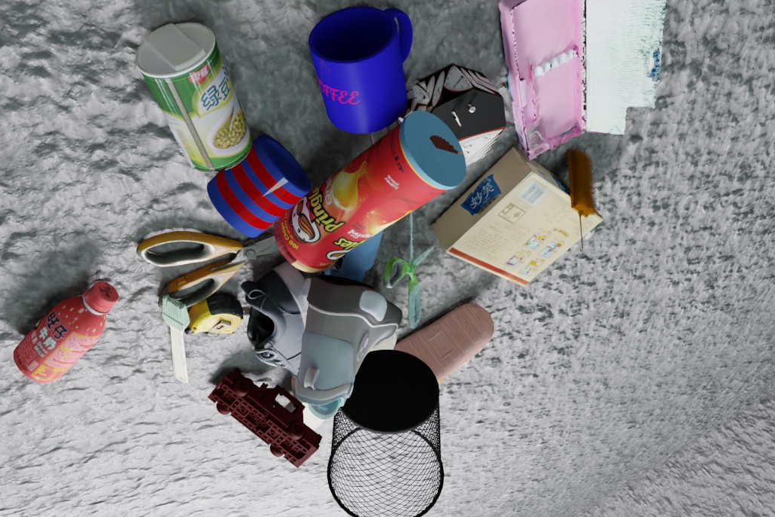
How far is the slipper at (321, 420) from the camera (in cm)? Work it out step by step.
Opposite edges: (290, 384), (397, 337)
True size parallel to the image plane ≈ 17.9 cm
Size in the image = sqrt((397 - 290)^2 + (384 - 337)^2) = 117 px
Focal length ≈ 690 px
Distance = focal length * true size / size in the image = 690 * 17.9 / 117 = 105.6 cm
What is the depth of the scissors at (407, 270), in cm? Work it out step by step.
Opposite edges: (410, 213), (414, 328)
True size parallel to the image plane ≈ 14.7 cm
Size in the image = sqrt((414 - 410)^2 + (328 - 213)^2) = 115 px
Distance = focal length * true size / size in the image = 690 * 14.7 / 115 = 88.2 cm
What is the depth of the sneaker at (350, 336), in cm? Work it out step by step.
Opposite edges: (349, 280), (323, 419)
True size parallel to the image plane ≈ 17.5 cm
Size in the image = sqrt((349 - 323)^2 + (419 - 280)^2) = 141 px
Distance = focal length * true size / size in the image = 690 * 17.5 / 141 = 85.6 cm
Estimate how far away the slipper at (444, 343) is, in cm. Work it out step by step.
Opposite edges: (394, 348), (493, 322)
True size parallel to the image plane ≈ 16.5 cm
Size in the image = sqrt((493 - 394)^2 + (348 - 322)^2) = 102 px
Distance = focal length * true size / size in the image = 690 * 16.5 / 102 = 111.6 cm
